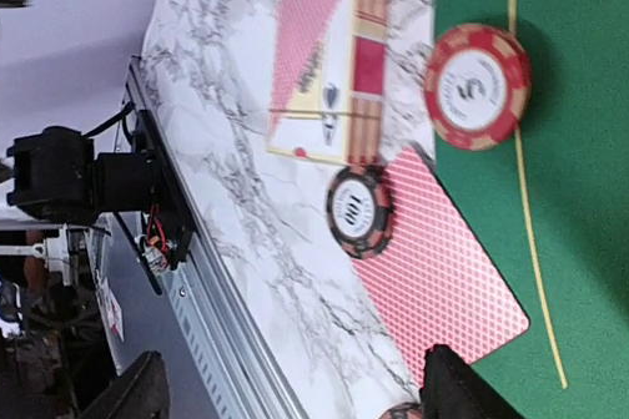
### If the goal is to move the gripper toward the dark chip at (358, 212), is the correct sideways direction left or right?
right

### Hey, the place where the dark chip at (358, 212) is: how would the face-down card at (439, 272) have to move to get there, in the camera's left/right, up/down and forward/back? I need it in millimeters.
29 left; 21 up; 29 forward

